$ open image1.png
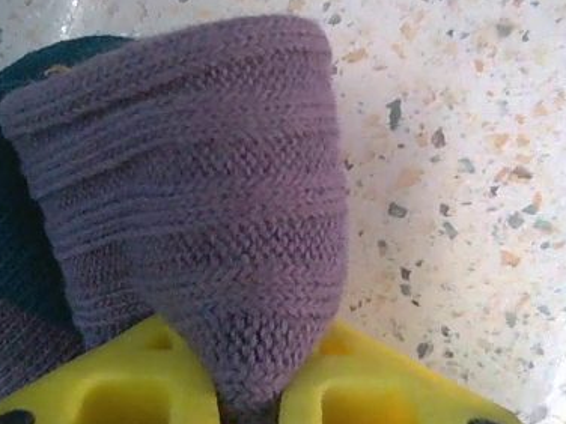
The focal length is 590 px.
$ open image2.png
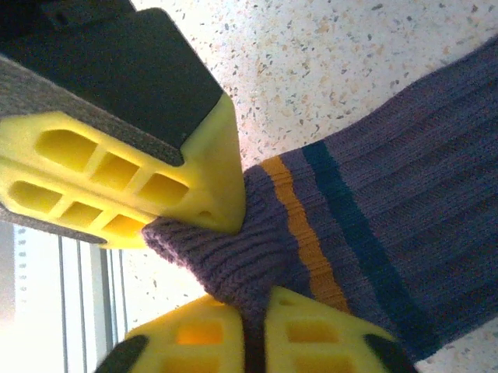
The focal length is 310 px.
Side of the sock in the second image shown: right.
